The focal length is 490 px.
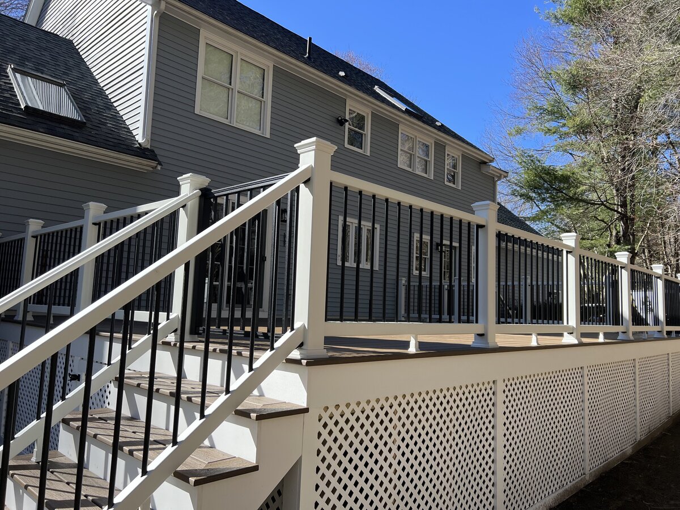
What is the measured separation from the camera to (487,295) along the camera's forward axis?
3850 millimetres

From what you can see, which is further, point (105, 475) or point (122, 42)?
point (122, 42)

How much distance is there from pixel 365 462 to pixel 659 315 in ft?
22.6

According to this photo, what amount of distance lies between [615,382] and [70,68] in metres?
10.0

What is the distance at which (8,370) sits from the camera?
4.62 ft

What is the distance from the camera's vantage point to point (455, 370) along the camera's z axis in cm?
341

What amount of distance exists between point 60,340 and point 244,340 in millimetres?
2134

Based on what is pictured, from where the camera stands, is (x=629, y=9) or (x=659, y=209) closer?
(x=629, y=9)

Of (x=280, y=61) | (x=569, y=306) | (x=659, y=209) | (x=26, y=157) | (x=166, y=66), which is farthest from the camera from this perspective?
(x=659, y=209)

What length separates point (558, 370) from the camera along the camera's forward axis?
15.1ft

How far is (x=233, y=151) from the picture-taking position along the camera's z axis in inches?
348

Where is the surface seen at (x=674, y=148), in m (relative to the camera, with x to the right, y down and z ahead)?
(8.80, -2.81, 13.03)

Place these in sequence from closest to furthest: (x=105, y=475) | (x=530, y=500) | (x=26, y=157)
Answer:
1. (x=105, y=475)
2. (x=530, y=500)
3. (x=26, y=157)

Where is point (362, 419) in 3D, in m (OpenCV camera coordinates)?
(0.12, 0.91, 2.75)

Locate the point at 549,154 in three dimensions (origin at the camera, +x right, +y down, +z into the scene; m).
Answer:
(7.38, -3.54, 17.39)

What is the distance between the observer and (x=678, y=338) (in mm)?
7992

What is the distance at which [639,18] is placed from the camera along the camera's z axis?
1062 centimetres

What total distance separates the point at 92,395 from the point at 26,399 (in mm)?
1651

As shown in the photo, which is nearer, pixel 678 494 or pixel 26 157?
pixel 678 494

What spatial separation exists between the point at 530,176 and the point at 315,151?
15.9m

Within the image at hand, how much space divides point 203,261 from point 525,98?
1724 centimetres

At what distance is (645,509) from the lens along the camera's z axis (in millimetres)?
4344

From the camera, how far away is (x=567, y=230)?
62.3ft
